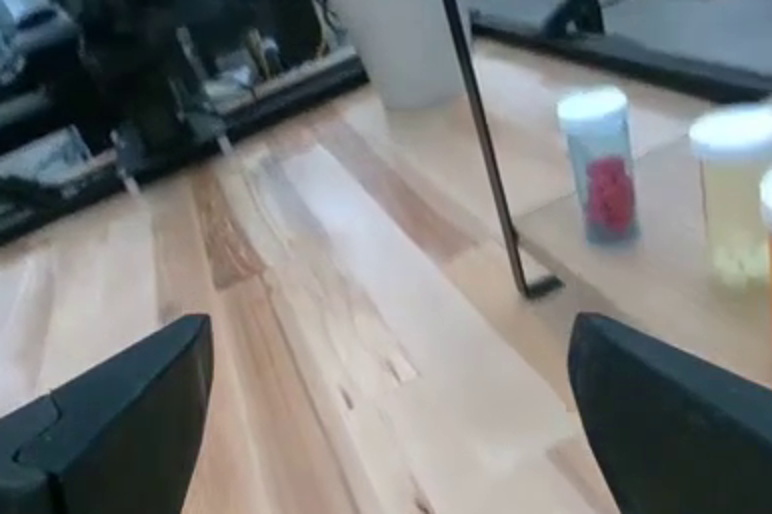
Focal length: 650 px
Question: Teleop here, how wide is the small bottle located at (595, 109) so I can set the jaws? Tell me briefly.
Answer: Looks like 2.2 centimetres.

Question: What's your best estimate of how long the small bottle located at (595, 109) is? Answer in a sentence.
Answer: My estimate is 6.5 centimetres.

Question: Camera distance of the small bottle located at (595, 109)? Answer in a sentence.
Answer: Its depth is about 25.1 centimetres.

